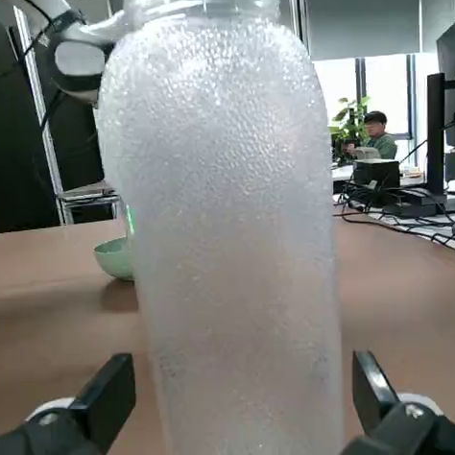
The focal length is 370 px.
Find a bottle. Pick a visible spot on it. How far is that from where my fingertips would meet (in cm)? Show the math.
Where the fingertips would meet: pixel (246, 356), depth ≈ 15.6 cm
Bottle: pixel (237, 234), depth ≈ 12.1 cm
Forward = object depth - fingertip depth = 12.1 - 15.6 = -3.5 cm
Right of the fingertips ≈ -0.1 cm
Down from the fingertips ≈ -5.2 cm
Straight-line distance = √(forward² + right² + down²) = √((-3.5)² + (-0.1)² + (-5.2)²) = 6.3 cm
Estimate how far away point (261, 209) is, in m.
0.121
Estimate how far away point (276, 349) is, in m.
0.132
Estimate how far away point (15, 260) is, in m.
0.825
